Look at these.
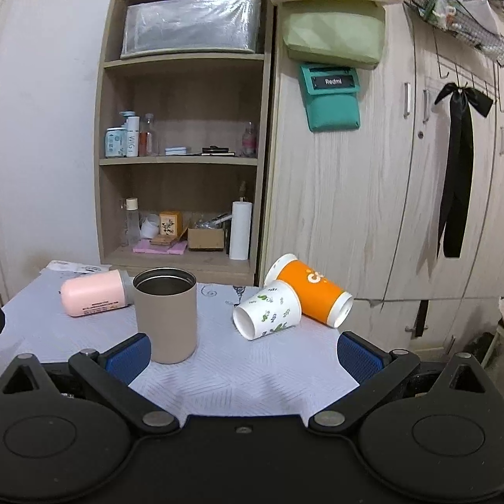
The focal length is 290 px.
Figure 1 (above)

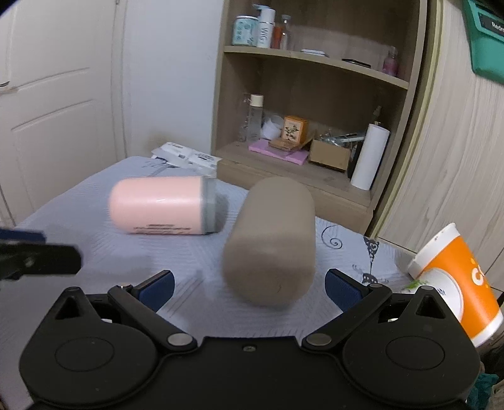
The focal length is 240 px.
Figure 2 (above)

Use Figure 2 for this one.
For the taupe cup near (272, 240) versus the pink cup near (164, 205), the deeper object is the pink cup.
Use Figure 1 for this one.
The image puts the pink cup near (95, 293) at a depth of 39.1 centimeters.
